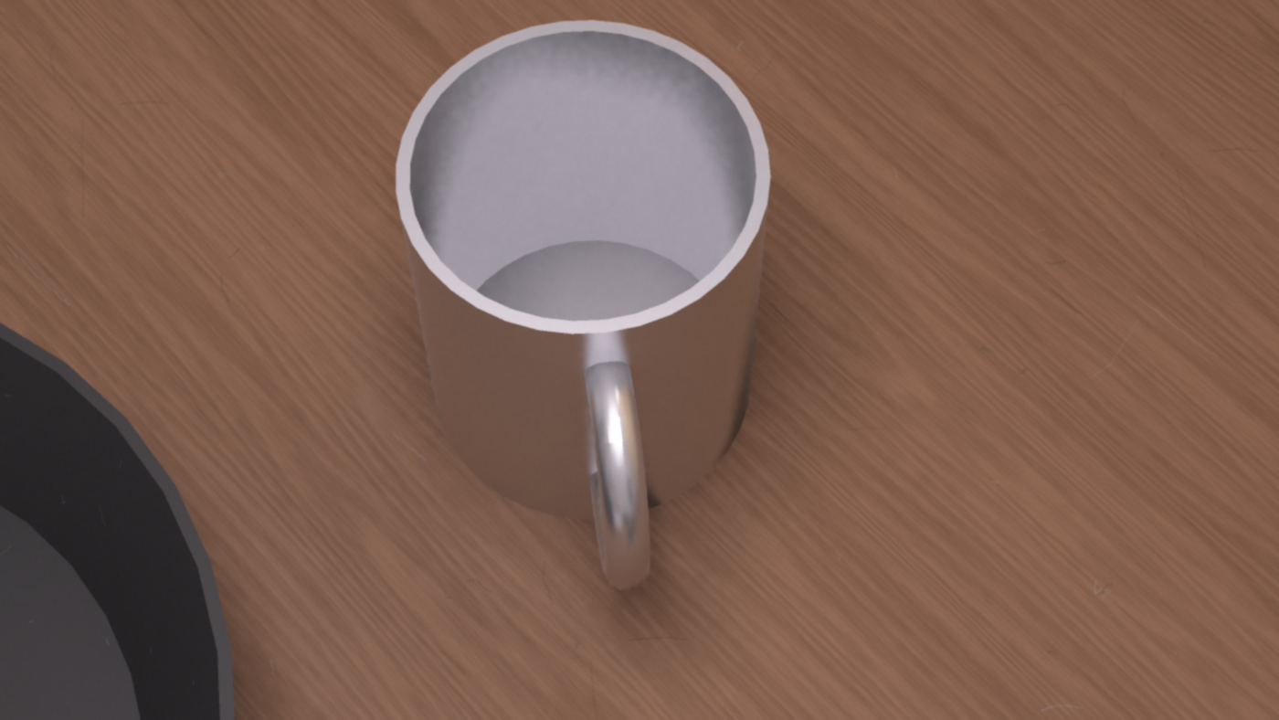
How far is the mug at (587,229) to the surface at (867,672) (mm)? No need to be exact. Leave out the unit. 134
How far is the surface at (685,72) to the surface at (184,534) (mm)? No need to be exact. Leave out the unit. 150
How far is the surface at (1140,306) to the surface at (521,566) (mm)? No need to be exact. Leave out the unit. 173
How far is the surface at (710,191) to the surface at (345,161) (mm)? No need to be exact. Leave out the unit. 114
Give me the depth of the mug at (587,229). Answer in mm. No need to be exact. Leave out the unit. 545
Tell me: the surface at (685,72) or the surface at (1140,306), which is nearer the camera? surface at (685,72)
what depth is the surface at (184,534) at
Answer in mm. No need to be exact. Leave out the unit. 464
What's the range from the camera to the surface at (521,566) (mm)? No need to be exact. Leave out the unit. 511
